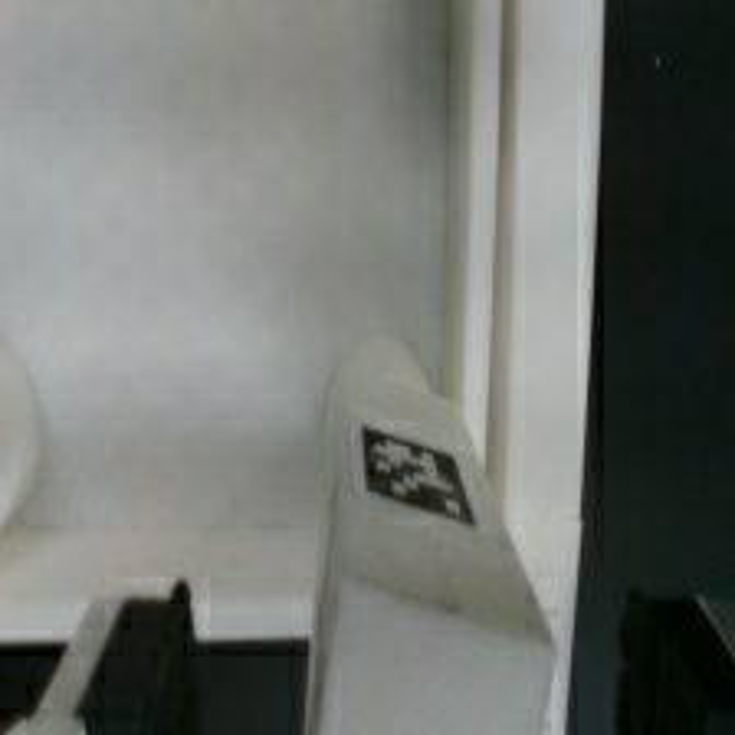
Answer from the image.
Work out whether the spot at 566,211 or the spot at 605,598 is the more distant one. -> the spot at 605,598
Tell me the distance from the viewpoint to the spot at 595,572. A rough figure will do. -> 17 cm
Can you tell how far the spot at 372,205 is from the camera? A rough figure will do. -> 15 cm
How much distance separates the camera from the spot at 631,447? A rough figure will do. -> 17 cm
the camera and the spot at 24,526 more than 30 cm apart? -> nope
